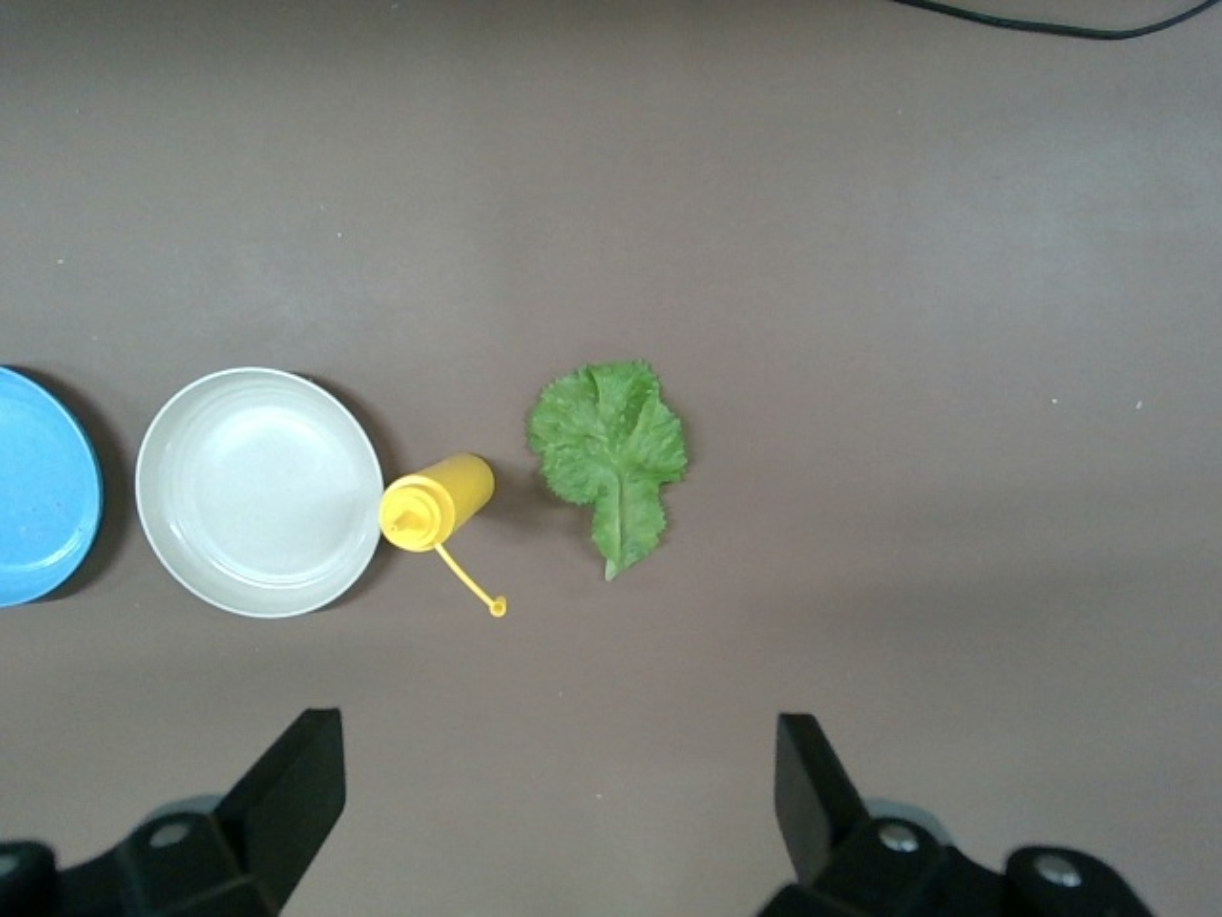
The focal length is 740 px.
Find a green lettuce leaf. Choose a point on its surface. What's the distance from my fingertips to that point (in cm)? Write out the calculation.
Where the fingertips would meet: pixel (566, 730), depth: about 16.4 cm
Green lettuce leaf: pixel (604, 438), depth: about 56.7 cm
Ahead = object depth - fingertip depth = 56.7 - 16.4 = 40.3 cm
Right of the fingertips: about 0.2 cm
Down from the fingertips: about -7.7 cm
Total distance = sqrt(ahead^2 + right^2 + down^2) = sqrt(40.3^2 + 0.2^2 + (-7.7)^2) = 41.0 cm
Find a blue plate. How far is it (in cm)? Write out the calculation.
Pixel: (48, 463)
Edge pixels: (50, 396), (50, 591)
Apparent span = 591 - 396 = 195 px
Physical span: about 15.8 cm
Distance from the camera = focal length * physical span / apparent span = 740 * 15.8 / 195 = 60.0 cm
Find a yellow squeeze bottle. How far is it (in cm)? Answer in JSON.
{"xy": [426, 507], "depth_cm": 44.3}
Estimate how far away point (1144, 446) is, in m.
0.572
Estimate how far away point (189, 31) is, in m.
0.554
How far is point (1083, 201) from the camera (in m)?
0.550
